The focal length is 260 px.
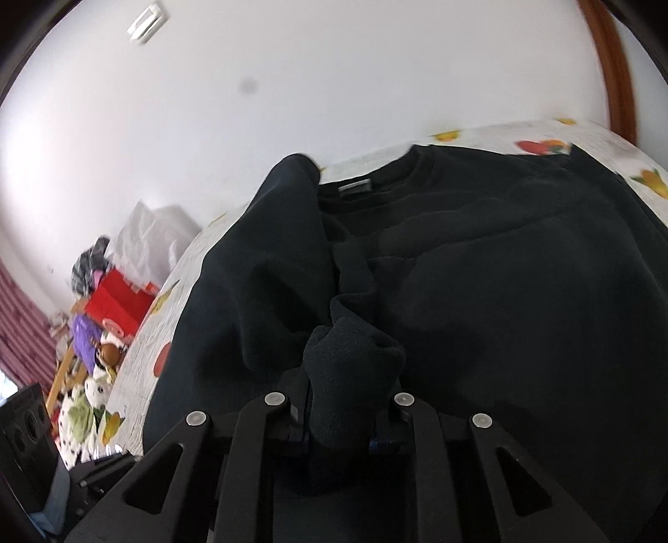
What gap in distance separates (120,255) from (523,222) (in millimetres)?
712

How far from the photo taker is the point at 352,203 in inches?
9.87

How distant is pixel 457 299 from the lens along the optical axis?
13.4 centimetres

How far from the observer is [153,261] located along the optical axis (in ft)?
1.559

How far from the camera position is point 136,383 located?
0.223 meters

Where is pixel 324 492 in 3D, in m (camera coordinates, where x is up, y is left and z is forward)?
(-0.083, 0.005, 0.079)

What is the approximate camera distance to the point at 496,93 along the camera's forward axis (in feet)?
0.860

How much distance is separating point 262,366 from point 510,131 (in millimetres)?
447

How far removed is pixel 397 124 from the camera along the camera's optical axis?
0.340 meters

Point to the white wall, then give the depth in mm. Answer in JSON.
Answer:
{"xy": [292, 104], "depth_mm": 330}

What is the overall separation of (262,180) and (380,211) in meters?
0.299

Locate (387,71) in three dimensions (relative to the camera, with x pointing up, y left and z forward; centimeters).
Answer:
(31.4, -7.4, 27.7)

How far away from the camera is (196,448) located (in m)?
0.053

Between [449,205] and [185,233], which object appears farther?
[185,233]

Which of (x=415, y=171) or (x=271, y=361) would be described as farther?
(x=415, y=171)

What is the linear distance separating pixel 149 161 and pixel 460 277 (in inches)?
23.59

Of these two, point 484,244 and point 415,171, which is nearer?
point 484,244

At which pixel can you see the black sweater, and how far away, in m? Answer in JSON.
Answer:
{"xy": [500, 271], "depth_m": 0.133}

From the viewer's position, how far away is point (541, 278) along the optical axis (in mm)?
117
